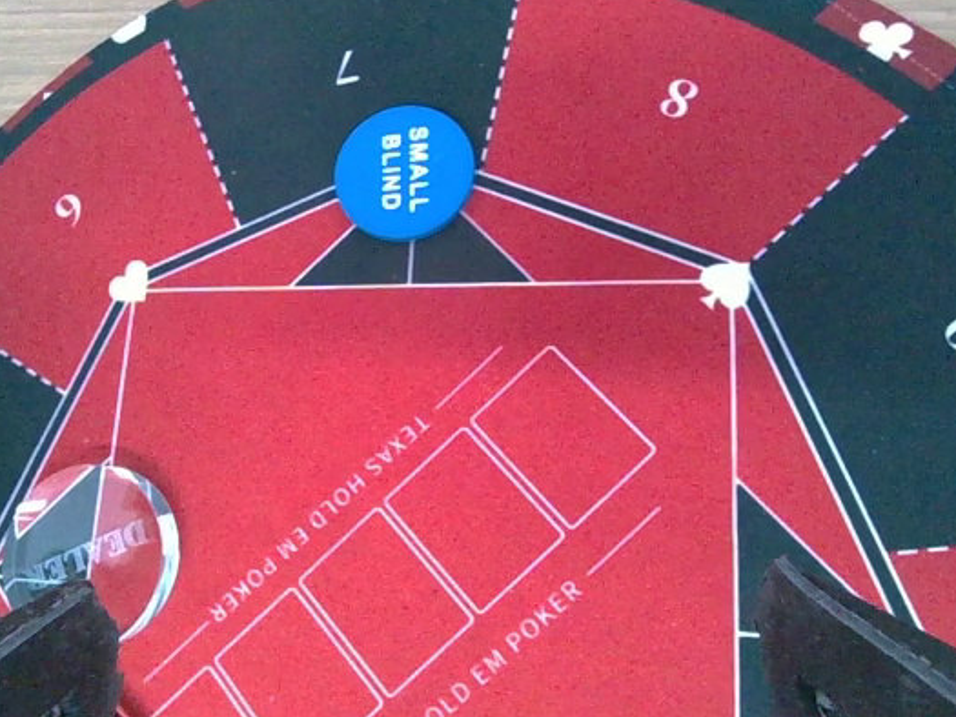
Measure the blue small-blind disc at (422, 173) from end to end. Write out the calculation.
Actual size ≈ 4.8 cm
Endpoints: (335, 173), (474, 173)
Size in the image = 474 − 335 = 139 px
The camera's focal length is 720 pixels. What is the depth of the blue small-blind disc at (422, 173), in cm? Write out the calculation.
Depth = focal length × actual size / size in the image = 720 × 4.8 / 139 = 24.9 cm
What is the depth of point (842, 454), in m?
0.202
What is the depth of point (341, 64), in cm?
25.8
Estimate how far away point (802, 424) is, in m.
0.205
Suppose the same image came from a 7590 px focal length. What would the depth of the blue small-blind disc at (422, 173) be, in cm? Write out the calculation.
Depth = focal length × actual size / size in the image = 7590 × 4.8 / 139 = 262.1 cm
